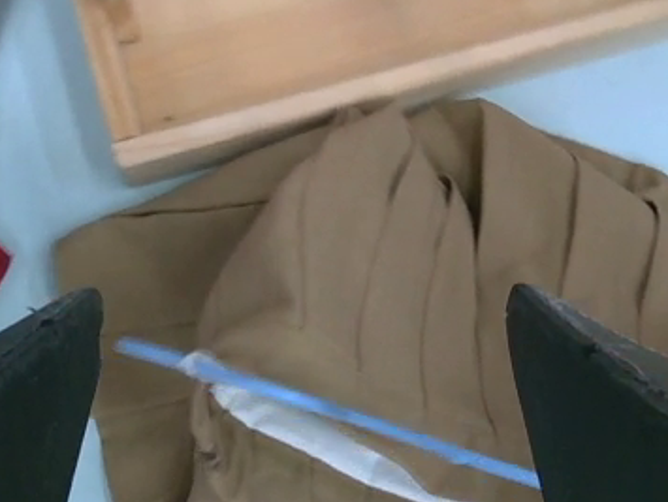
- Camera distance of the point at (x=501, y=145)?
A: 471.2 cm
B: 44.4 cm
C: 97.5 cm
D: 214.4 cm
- B: 44.4 cm
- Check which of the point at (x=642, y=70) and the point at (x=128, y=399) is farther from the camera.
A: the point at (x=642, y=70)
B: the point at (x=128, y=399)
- A: the point at (x=642, y=70)
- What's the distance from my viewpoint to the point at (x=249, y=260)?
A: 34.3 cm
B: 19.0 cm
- A: 34.3 cm
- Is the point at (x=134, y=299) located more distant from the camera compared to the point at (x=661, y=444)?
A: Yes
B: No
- A: Yes
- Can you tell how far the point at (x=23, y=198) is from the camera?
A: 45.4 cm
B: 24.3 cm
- A: 45.4 cm
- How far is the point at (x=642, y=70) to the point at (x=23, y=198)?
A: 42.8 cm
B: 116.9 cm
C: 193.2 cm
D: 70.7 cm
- A: 42.8 cm
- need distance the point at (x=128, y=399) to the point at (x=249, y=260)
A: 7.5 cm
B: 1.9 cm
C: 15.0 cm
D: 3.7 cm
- C: 15.0 cm
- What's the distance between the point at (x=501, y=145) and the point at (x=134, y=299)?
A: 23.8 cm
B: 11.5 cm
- A: 23.8 cm
